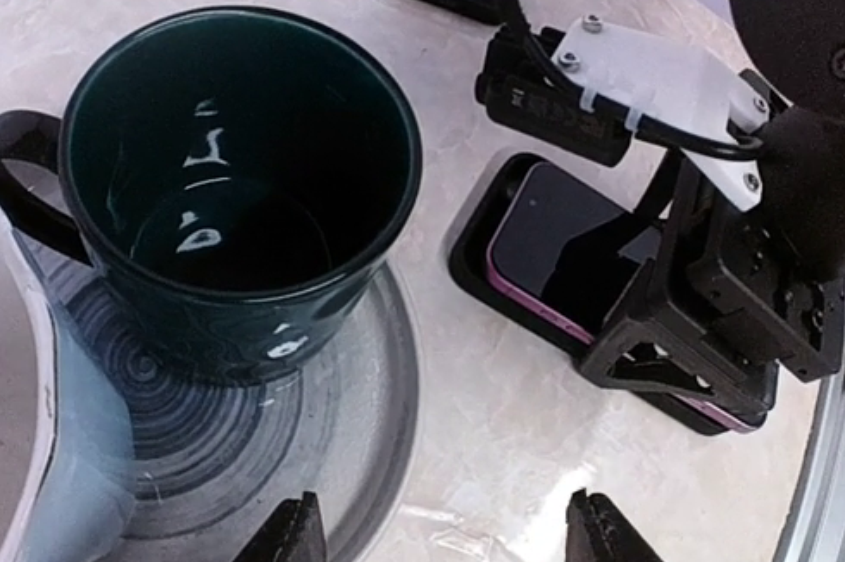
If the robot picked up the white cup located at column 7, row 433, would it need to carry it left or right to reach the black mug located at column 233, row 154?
Right
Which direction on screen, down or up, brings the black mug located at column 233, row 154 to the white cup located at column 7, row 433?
Down
